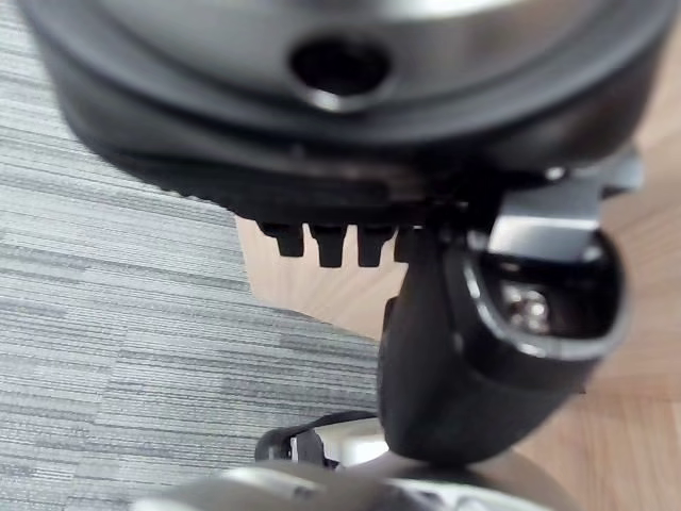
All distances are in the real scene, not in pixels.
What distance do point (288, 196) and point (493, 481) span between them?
0.224ft

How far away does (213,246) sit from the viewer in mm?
581

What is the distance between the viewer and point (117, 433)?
0.46 meters

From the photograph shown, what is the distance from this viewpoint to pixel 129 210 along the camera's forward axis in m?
0.57

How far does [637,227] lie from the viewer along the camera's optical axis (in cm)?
14.8

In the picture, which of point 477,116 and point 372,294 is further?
point 372,294

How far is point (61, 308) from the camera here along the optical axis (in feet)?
1.63

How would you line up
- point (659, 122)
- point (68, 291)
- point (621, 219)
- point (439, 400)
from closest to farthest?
point (439, 400) → point (659, 122) → point (621, 219) → point (68, 291)

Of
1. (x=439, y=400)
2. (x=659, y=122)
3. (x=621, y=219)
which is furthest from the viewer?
(x=621, y=219)

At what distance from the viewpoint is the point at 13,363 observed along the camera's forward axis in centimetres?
45.9

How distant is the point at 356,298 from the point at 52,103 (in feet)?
2.38

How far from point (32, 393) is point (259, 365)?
0.32 meters

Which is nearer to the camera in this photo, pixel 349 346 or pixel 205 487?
pixel 205 487

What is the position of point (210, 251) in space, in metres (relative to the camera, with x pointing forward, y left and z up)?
(0.577, 0.262, 0.041)

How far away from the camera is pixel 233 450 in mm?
485

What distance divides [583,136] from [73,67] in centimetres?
6.8

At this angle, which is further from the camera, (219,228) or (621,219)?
(219,228)

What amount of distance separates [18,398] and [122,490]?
20.1 centimetres

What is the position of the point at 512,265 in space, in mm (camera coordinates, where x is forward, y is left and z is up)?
(53, -26, 1)

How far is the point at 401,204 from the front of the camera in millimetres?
64

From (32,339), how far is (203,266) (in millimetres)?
262

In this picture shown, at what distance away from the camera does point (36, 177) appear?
55.5 centimetres

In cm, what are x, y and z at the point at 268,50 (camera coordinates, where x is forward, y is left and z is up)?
(4.1, 1.1, 2.9)
